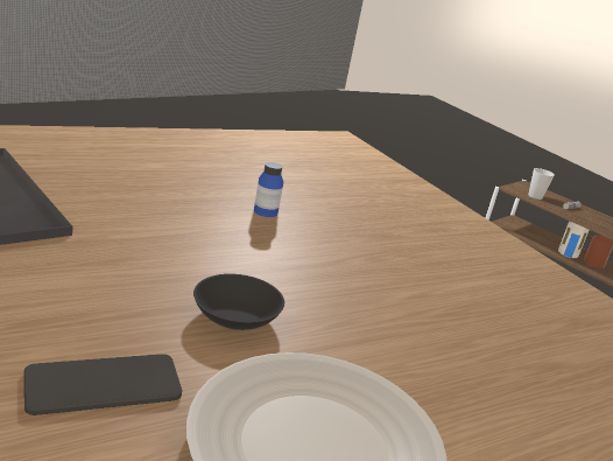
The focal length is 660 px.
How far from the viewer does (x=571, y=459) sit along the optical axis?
0.709m

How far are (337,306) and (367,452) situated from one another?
280 millimetres

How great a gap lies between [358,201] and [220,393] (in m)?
0.672

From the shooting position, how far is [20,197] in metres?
1.029

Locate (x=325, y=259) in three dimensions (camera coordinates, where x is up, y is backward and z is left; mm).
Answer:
(-46, -1034, -30)

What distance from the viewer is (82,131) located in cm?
135.5

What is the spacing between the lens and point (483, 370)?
83.4cm

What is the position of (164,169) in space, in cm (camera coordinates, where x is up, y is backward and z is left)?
(11.3, -124.9, 26.5)

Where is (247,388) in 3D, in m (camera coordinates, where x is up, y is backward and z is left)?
(-0.167, -0.703, 0.062)

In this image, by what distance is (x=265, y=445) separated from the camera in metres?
0.642

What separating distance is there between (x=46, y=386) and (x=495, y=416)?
0.487 m

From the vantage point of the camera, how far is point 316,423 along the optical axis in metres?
0.684

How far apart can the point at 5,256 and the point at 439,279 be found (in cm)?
62.9

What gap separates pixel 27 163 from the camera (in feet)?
3.797

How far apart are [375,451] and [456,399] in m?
0.152

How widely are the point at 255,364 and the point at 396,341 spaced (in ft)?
0.708

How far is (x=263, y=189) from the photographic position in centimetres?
112.0

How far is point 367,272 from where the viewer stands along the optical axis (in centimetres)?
102.0
